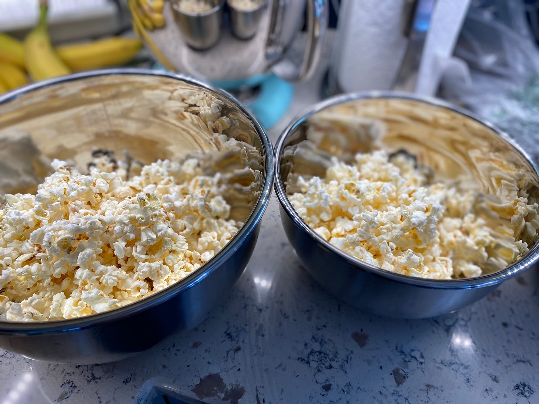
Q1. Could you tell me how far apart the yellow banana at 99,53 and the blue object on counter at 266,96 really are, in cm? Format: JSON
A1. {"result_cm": 28.4}

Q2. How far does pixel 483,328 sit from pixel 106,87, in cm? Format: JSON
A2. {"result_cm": 48.9}

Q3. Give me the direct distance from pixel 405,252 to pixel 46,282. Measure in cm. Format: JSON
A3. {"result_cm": 33.8}

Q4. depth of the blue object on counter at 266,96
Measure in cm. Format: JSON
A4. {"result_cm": 73.8}

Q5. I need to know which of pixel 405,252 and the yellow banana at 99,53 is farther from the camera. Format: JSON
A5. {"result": "yellow banana at 99,53"}

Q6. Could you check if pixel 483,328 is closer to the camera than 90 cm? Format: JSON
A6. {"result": true}

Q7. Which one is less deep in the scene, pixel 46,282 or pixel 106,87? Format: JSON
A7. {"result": "pixel 46,282"}

